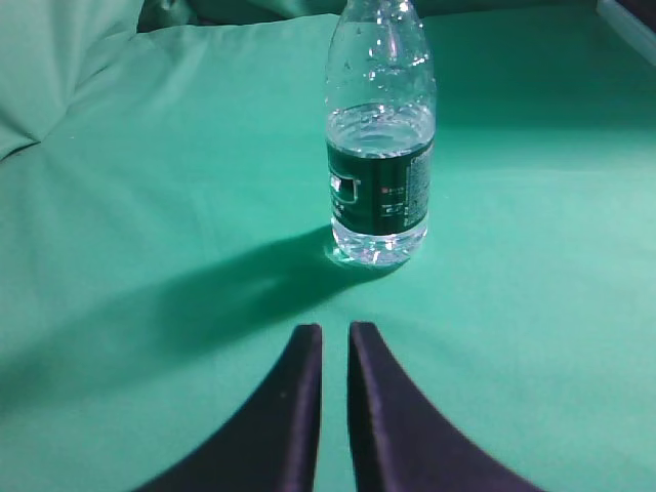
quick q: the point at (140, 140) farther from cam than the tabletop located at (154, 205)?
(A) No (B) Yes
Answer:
(B)
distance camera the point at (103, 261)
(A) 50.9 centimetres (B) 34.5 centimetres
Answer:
(B)
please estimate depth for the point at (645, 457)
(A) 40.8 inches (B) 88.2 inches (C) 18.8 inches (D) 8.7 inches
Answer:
(D)
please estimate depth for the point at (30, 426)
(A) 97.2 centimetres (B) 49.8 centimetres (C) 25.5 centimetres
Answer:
(C)
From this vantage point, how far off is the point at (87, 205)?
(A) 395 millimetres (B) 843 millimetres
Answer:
(A)
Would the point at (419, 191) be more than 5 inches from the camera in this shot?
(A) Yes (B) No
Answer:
(A)
